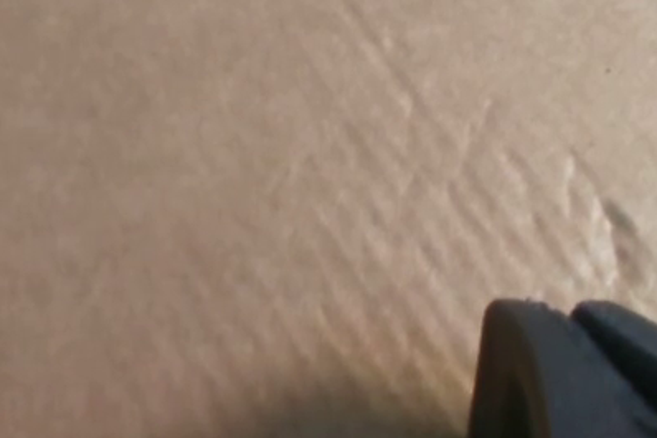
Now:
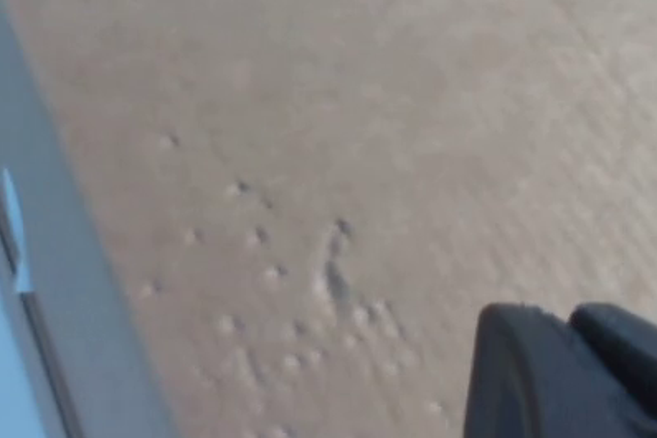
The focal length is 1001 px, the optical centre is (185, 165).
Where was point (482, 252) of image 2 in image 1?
[192, 392]
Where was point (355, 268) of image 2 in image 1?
out of view
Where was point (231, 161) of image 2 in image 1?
out of view
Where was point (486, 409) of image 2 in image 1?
on the gripper
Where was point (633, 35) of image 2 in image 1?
[427, 11]
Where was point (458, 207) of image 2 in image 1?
[156, 314]
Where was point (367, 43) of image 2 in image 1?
[26, 38]
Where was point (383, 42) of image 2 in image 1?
[52, 35]
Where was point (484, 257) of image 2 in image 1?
[195, 400]
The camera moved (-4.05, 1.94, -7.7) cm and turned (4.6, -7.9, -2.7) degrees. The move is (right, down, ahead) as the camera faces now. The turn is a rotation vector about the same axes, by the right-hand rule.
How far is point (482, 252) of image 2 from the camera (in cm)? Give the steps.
Same point in image 1: (192, 392)
Lens distortion: small
Without the rotation = (192, 392) rotated by (-4.6, 7.9, 2.7) degrees = (320, 484)
Disparity in y = 484 - 252 = 232 px
Pixels from centre = 484 - 165 = 319 px
Depth = (focal length * move down - pixels from centre * move ahead) / disparity = (1001 * 1.94 - 319 * (-7.7)) / 232 = (1941.94 - (-2456.3)) / 232 = 4398.24 / 232 = 19.0 cm
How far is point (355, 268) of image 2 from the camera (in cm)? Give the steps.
Same point in image 1: out of view, so can't triangulate
Depth by eye ≈ 18.6 cm
